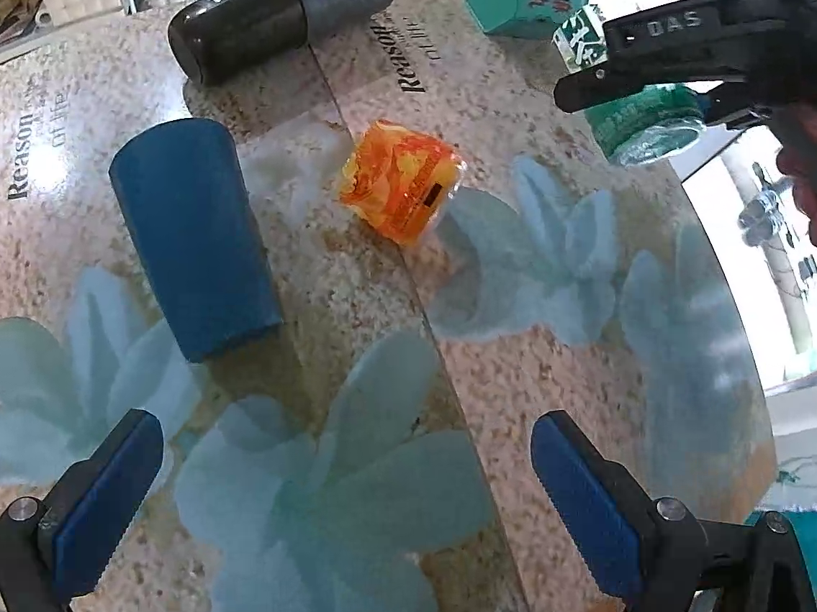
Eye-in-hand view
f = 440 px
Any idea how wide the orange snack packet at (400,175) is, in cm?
Approximately 5.5cm.

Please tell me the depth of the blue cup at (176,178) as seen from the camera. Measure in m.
Approximately 0.195m.

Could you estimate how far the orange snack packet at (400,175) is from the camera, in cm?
Approximately 22.1cm.

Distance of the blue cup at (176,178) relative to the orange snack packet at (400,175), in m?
Approximately 0.112m.

